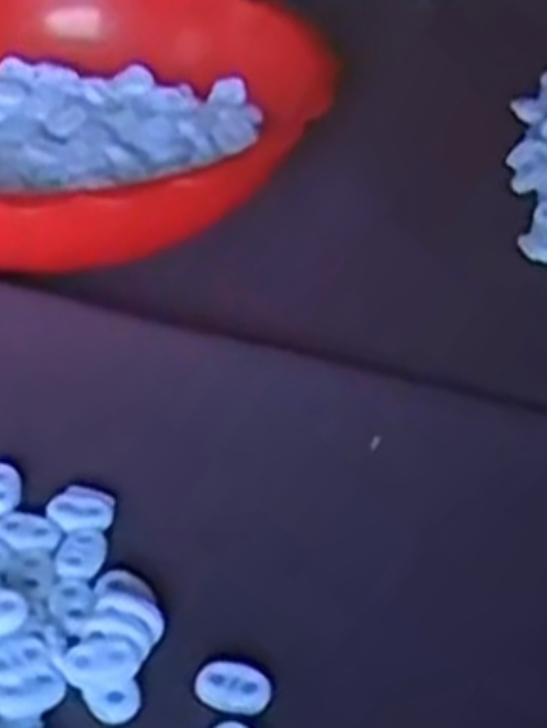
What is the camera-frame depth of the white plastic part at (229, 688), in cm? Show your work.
Edge pixels: (194, 688), (272, 688)
Actual span parallel to the image plane ≈ 2.3 cm
Apparent span = 272 - 194 = 78 px
Focal length ≈ 1400 px
Distance from the camera = focal length * actual span / apparent span = 1400 * 2.3 / 78 = 41.3 cm
